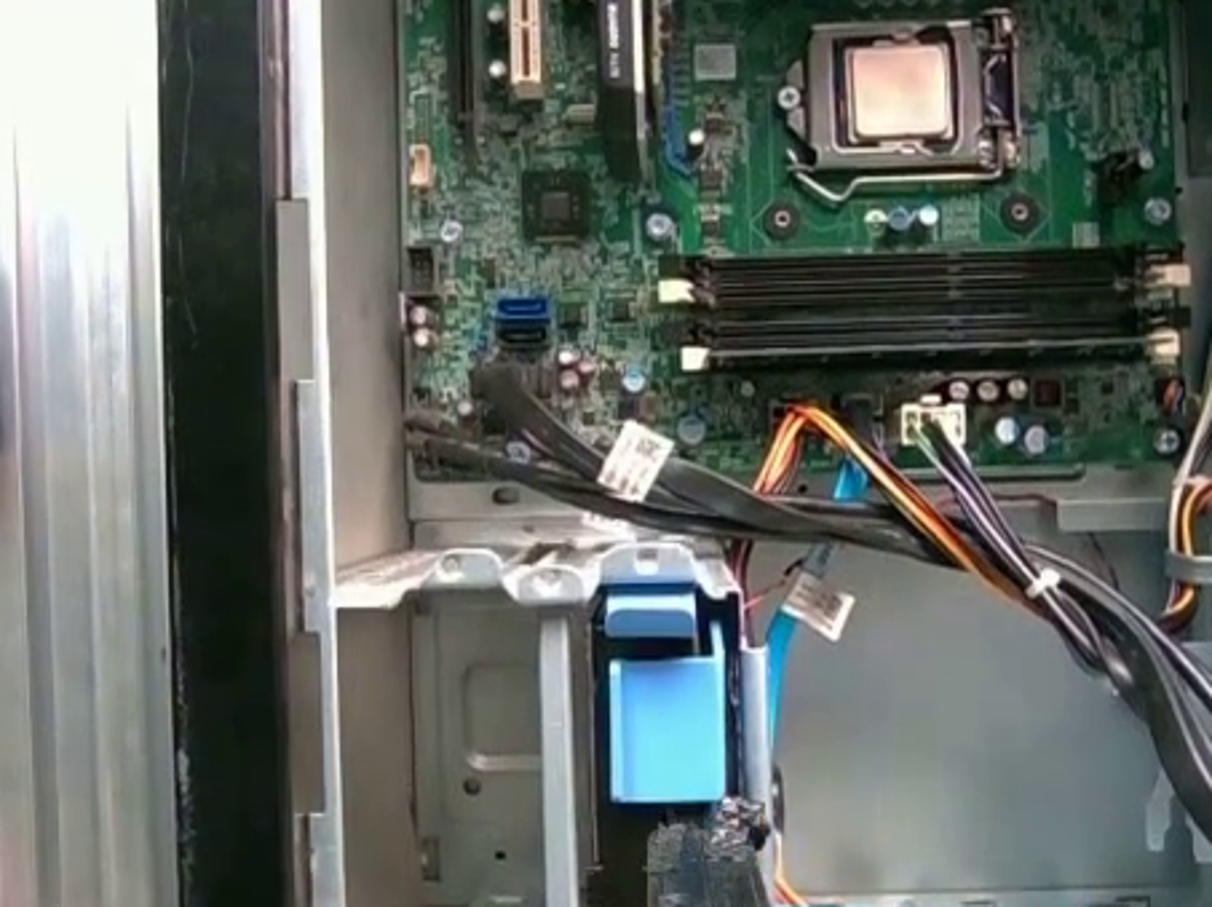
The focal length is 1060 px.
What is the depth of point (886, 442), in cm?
32.7
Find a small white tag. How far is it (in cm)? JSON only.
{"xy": [817, 606], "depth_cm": 29.6}
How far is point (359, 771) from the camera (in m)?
0.28
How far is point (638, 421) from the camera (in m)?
0.34
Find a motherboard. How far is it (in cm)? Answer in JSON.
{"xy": [787, 89], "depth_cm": 33.3}
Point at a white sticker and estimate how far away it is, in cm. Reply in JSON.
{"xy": [632, 464], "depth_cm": 26.6}
